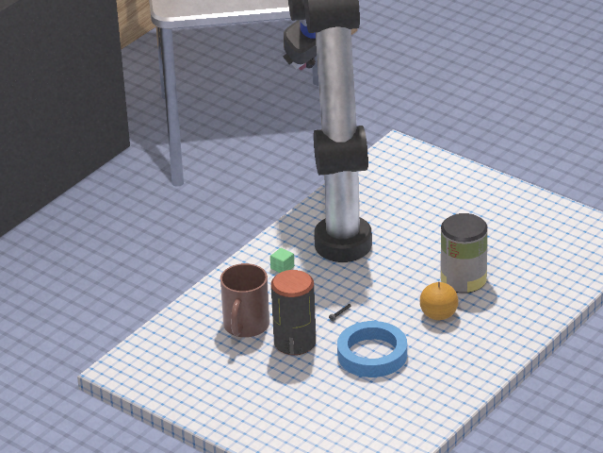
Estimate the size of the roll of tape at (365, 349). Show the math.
Physical size ≈ 10.5 cm
Endpoints: (337, 349), (406, 349)
Size in pixels = 406 - 337 = 69 px
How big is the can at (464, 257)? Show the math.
Physical size ≈ 12.7 cm
Endpoints: (464, 213), (464, 293)
Size in pixels = 293 - 213 = 80 px
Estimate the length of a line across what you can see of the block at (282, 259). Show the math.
Physical size ≈ 3.7 cm
Endpoints: (271, 261), (293, 259)
Size in pixels = √((293 - 271)² + (261 - 259)²) = 22 px
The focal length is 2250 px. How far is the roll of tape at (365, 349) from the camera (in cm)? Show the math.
Depth = focal length × physical size / size in pixels = 2250 × 10.5 / 69 = 342.4 cm
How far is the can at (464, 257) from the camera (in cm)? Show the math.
Depth = focal length × physical size / size in pixels = 2250 × 12.7 / 80 = 357.2 cm
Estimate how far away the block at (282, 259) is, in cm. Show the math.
Depth = focal length × physical size / size in pixels = 2250 × 3.7 / 22 = 378.4 cm
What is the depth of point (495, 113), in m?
5.502
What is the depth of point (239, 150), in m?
5.410
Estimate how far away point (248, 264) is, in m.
3.525
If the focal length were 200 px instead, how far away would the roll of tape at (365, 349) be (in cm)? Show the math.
Depth = focal length × physical size / size in pixels = 200 × 10.5 / 69 = 30.4 cm
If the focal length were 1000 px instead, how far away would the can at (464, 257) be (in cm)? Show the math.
Depth = focal length × physical size / size in pixels = 1000 × 12.7 / 80 = 158.8 cm
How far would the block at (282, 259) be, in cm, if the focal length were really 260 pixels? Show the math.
Depth = focal length × physical size / size in pixels = 260 × 3.7 / 22 = 43.7 cm
